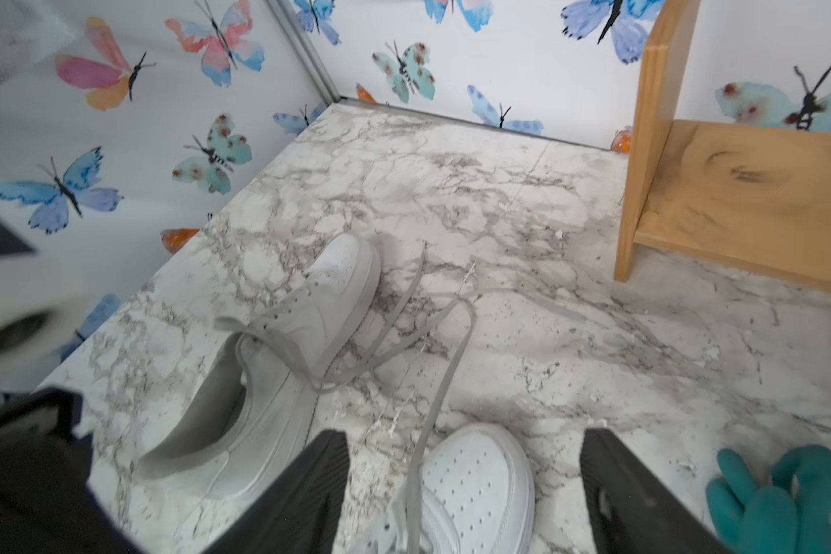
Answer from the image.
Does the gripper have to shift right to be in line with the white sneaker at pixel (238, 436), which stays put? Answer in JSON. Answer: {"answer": false}
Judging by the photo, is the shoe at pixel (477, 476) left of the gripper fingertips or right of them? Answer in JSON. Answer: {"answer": "right"}
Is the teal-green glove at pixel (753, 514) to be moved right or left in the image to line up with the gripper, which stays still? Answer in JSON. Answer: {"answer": "left"}
